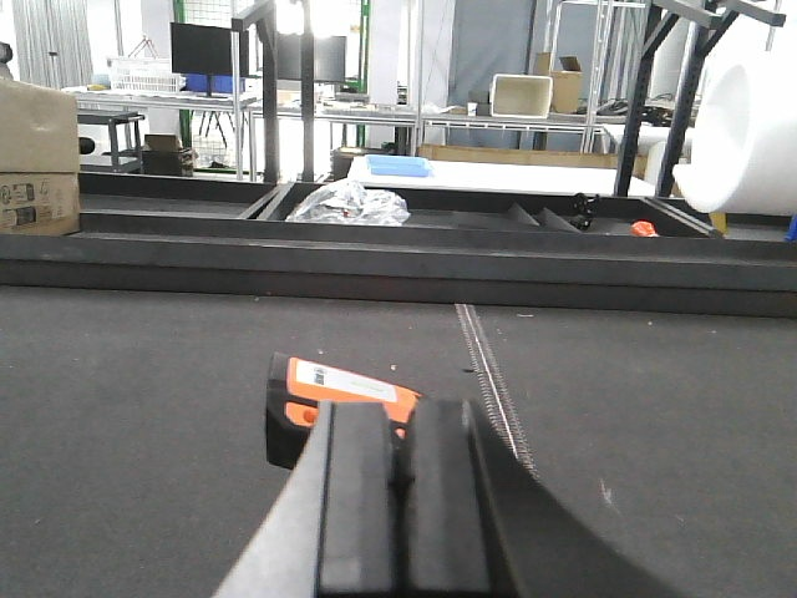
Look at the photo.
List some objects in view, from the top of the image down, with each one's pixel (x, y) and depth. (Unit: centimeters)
1. cardboard box: [37, 125]; 99.2 cm
2. large white roll: [744, 153]; 129.8 cm
3. blue plastic tray: [379, 165]; 230.5 cm
4. clear plastic bag: [346, 201]; 165.7 cm
5. cardboard box: [30, 203]; 99.1 cm
6. orange and black device: [297, 386]; 30.9 cm

